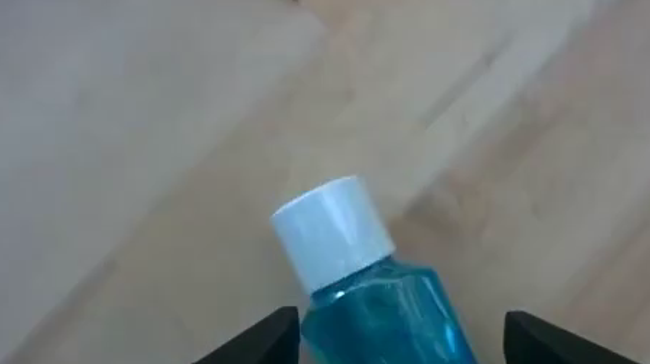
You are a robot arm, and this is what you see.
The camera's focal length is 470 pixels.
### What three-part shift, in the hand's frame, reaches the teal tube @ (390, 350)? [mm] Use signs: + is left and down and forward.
[3, 1, -8]

